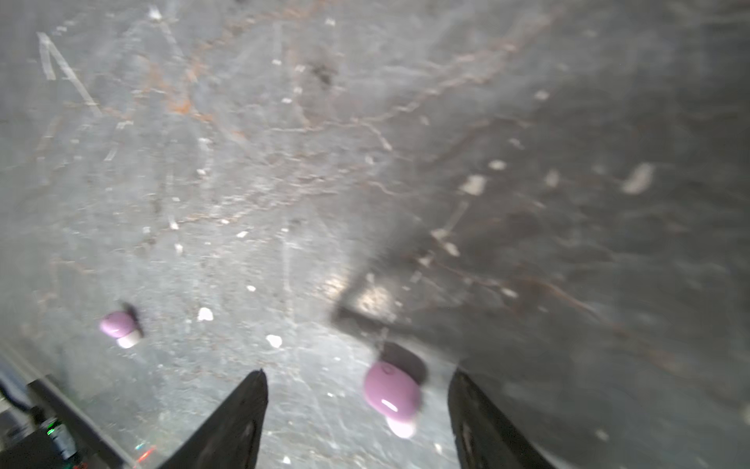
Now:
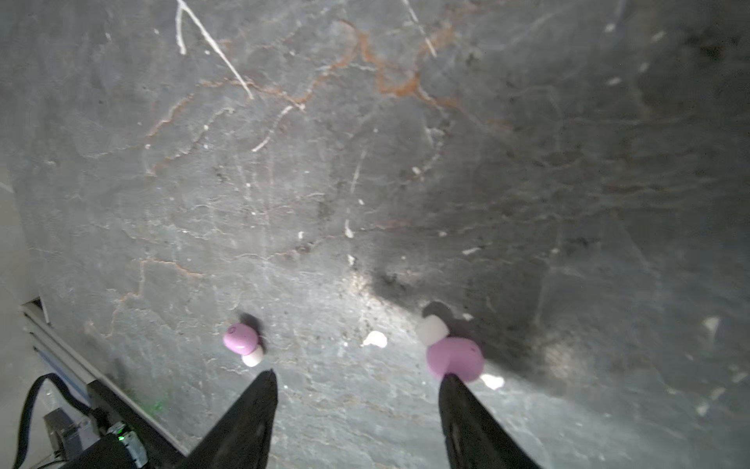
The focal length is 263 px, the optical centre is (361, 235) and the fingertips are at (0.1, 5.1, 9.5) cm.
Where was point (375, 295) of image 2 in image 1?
[198, 277]
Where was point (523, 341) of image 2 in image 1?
[283, 304]
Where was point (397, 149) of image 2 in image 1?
[188, 155]
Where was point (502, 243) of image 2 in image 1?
[257, 226]
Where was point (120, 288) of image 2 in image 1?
[41, 289]
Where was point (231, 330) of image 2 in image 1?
[108, 316]
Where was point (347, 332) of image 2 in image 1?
[188, 310]
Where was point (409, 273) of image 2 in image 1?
[213, 256]
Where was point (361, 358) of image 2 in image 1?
[200, 332]
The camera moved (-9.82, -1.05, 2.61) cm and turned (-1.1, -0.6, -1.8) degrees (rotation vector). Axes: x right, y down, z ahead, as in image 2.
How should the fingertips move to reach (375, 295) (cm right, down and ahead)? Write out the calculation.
In image 1: (198, 277)
Lens distortion: small
Without the rotation = (198, 277) rotated by (1.1, 0.6, 1.8) degrees = (201, 267)
Parallax in x = 201 - 375 = -174 px
Pixels from centre = 201 - 361 = -160 px
Depth = (focal length * move right - pixels from centre * move ahead) / parallax = (263 * (-9.82) - (-160) * 2.61) / (-174) = (-2582.66 - (-417.6)) / (-174) = -2165.06 / (-174) = 12.4 cm
Right of the camera = (x - centre x) * depth / focal length = (375 - 361) * 12.4 / 263 = 0.7 cm
Down from the camera = (y - centre y) * depth / focal length = (295 - 235) * 12.4 / 263 = 2.8 cm
From the fingertips = (right, down, depth) - fingertips = (0.7, 2.8, 12.4) - (0.1, 5.1, 9.5) = (0.6, -2.3, 2.9) cm
Between the fingers? no
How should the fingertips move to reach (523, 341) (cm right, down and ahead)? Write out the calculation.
In image 1: (283, 304)
Lens distortion: small
Without the rotation = (283, 304) rotated by (1.1, 0.6, 1.8) degrees = (284, 296)
Parallax in x = 284 - 523 = -239 px
Pixels from centre = 284 - 361 = -77 px
Depth = (focal length * move right - pixels from centre * move ahead) / parallax = (263 * (-9.82) - (-77) * 2.61) / (-239) = (-2582.66 - (-200.97)) / (-239) = -2381.69 / (-239) = 10.0 cm
Right of the camera ≈ 6.2 cm
Down from the camera ≈ 3.8 cm
From the fingertips = (right, down, depth) - fingertips = (6.2, 3.8, 10.0) - (0.1, 5.1, 9.5) = (6.1, -1.3, 0.5) cm
Between the fingers? no
